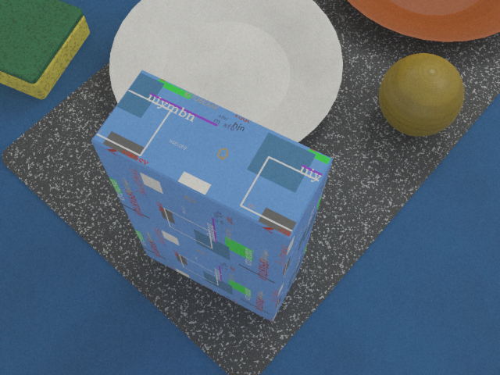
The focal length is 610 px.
Prompt: farther from camera: the plate at (237, 57) than the ball at (421, 94)? Write 1 for yes and 0 for no.
Response: 1

Prompt: The box at (212, 191) is how far from the ball at (421, 94)? Answer in cm. Answer in a sentence.
Response: The box at (212, 191) lies at a distance from the ball at (421, 94) of about 20.4cm.

Prompt: Quick one: depth of the surface at (321, 103)? Answer in cm. Answer in a sentence.
Response: In this image, the depth of the surface at (321, 103) is roughly 42.6cm.

Prompt: Please identify which of the box at (212, 191) and the surface at (379, 13) is nearest the camera. Answer in a sentence.
Response: Of the box at (212, 191) and the surface at (379, 13), nearest the camera position is the box at (212, 191).

Prompt: If I drew a straight line from the surface at (295, 17) to the plate at (237, 57), how long would it be? Answer in cm. Answer in a sentence.
Response: The distance of the surface at (295, 17) from the plate at (237, 57) is about 5.4cm.

